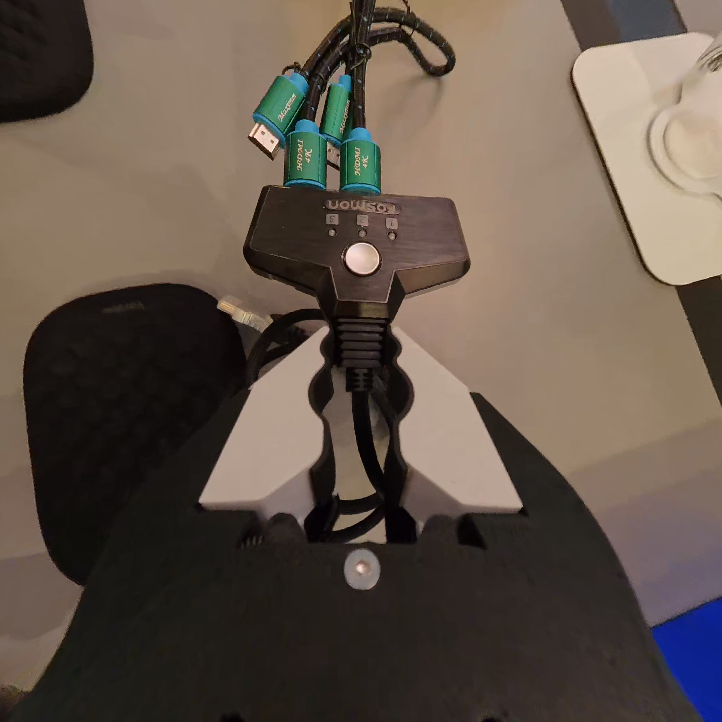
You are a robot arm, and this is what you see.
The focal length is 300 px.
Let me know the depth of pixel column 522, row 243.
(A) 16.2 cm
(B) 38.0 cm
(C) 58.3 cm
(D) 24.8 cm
D
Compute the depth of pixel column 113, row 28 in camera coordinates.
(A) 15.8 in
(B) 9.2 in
B
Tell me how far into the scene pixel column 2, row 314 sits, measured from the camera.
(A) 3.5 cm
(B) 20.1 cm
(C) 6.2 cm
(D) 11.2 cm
B
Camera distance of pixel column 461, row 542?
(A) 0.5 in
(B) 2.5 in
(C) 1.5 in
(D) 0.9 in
B
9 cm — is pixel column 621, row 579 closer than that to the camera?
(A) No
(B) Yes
B
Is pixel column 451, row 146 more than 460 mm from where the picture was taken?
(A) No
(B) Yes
A
